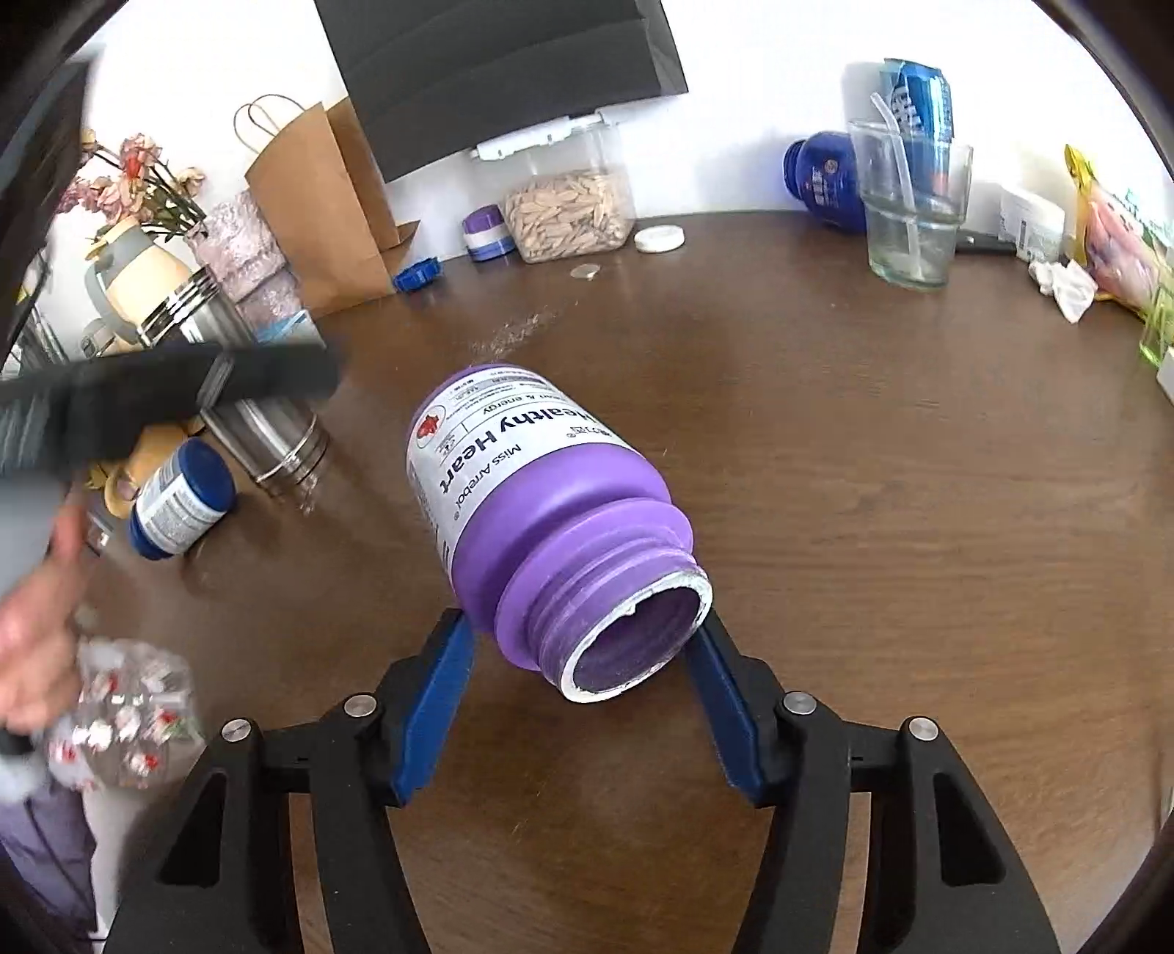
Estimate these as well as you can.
If you set aside whichever of the cup and the purple bottle at pixel (x=564, y=544) is farther from the camera, is the purple bottle at pixel (x=564, y=544) what remains? -> yes
Sweeping a sheet leftward across the whole view, which ends up covered last: the cup or the purple bottle at pixel (x=564, y=544)? -> the purple bottle
Which edge of the image, right or left, should be trimmed inward to remove the cup while keeping the purple bottle at pixel (x=564, y=544)? -> right
If the purple bottle at pixel (x=564, y=544) and the cup swapped places, would the purple bottle at pixel (x=564, y=544) look smaller to the camera afterward? -> yes
